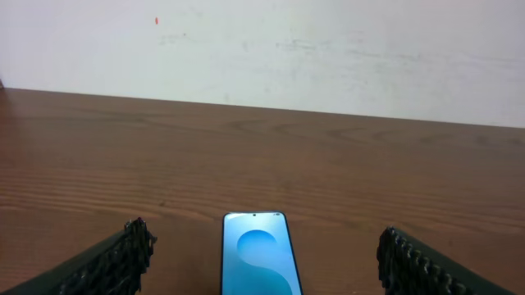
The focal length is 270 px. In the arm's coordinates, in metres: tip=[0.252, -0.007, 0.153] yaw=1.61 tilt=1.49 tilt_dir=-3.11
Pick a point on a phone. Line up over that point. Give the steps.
Phone: pixel (259, 273)
Where the gripper would land: below the picture
Offset right in the picture ≈ 0.011 m
Offset up in the picture ≈ 0.092 m
Picture right, in the arm's axes = (cos(yaw), sin(yaw)) = (cos(1.61), sin(1.61)) = (-0.039, 0.999)
Picture up, in the arm's axes = (-sin(yaw), cos(yaw)) = (-0.999, -0.039)
Move = offset right × picture right + offset up × picture up = 0.011 × (-0.039, 0.999) + 0.092 × (-0.999, -0.039) = (-0.092, 0.007) m
Goal = tip + move = (0.252, -0.007) + (-0.092, 0.007) = (0.160, 0.000) m
Length of the move = √((-0.092)² + 0.007²) = 0.092 m
Lined up before the move (within 0.02 m)? 0.092 ≥ 0.02, so no
